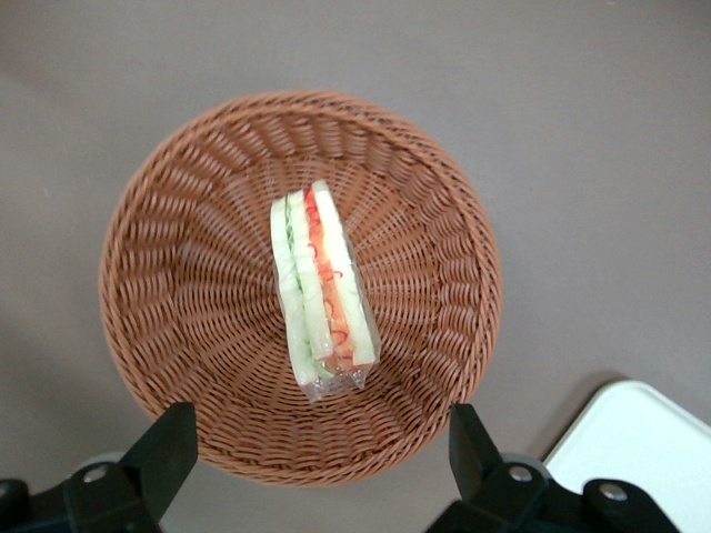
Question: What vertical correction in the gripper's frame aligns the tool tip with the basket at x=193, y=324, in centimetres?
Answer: down 2.3cm

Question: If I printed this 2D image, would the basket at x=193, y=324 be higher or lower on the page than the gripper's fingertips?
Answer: higher

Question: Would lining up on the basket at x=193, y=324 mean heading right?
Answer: nope

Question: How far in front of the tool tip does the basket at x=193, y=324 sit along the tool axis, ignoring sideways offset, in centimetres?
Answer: 19.1cm

